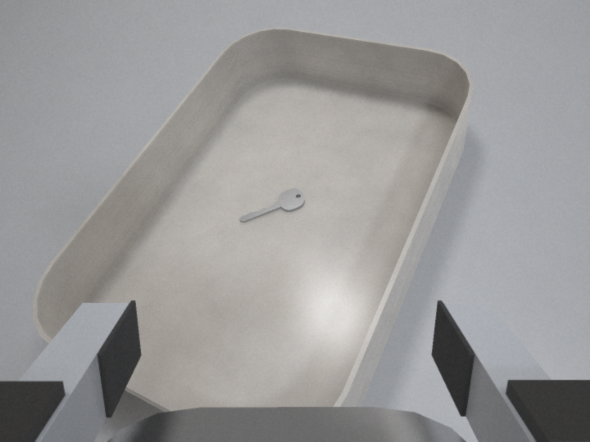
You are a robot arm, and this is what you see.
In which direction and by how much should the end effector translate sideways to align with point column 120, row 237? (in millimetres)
Left: 128 millimetres
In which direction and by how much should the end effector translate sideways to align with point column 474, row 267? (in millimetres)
Right: 127 millimetres
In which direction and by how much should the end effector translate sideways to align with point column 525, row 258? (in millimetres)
Right: 161 millimetres
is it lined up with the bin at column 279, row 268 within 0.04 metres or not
No
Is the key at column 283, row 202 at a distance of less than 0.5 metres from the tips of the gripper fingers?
Yes
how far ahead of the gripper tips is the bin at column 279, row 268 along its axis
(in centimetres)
20.4 centimetres
